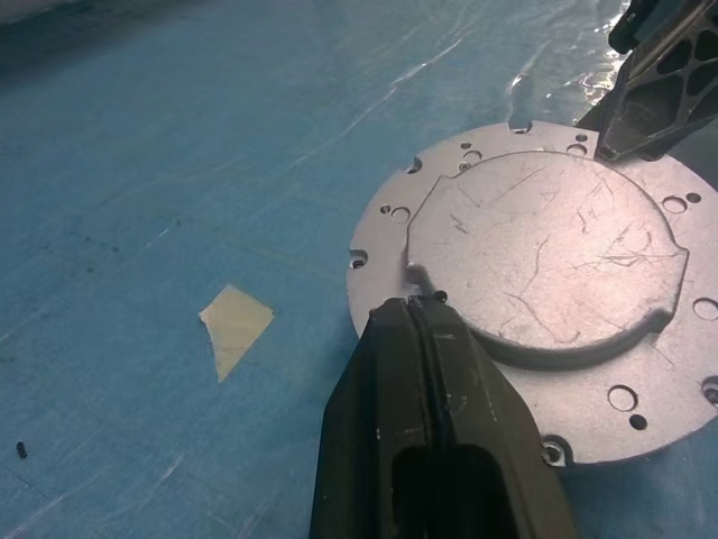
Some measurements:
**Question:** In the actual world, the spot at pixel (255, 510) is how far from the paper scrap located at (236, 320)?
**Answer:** Looks like 6.3 cm.

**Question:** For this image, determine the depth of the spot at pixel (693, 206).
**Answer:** Close to 10.7 cm.

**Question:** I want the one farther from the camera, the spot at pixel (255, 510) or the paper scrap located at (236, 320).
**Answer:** The paper scrap located at (236, 320) is deeper.

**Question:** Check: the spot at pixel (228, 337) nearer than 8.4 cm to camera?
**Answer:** nope

